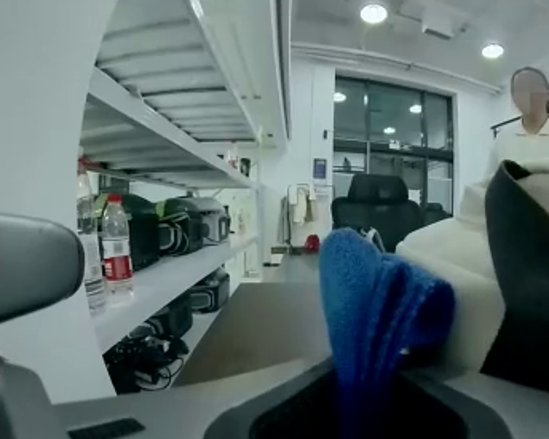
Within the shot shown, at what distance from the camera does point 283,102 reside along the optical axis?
3.469m

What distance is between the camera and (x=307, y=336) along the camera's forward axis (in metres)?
0.296

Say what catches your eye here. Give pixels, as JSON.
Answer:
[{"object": "blue cloth", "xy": [366, 366]}]

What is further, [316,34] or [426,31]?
[316,34]

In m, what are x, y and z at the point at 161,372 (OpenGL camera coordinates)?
(-0.464, -0.555, -0.845)

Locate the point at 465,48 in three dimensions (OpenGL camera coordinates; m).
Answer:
(4.355, 4.598, -4.108)

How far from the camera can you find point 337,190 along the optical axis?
18.736 ft

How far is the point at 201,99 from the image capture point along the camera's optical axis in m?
1.394

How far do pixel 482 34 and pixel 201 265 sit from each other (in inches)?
285.46

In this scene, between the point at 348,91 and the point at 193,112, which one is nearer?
the point at 193,112

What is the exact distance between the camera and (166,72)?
109.0 cm

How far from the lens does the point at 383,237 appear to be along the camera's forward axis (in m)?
1.171

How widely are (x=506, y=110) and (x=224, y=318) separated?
7954 mm

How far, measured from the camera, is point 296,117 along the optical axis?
5.506 m

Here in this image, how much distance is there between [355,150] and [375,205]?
490.2 centimetres

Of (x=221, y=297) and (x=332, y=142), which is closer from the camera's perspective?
(x=221, y=297)

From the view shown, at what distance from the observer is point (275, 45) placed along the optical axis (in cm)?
204.3

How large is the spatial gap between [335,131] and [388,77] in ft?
6.666
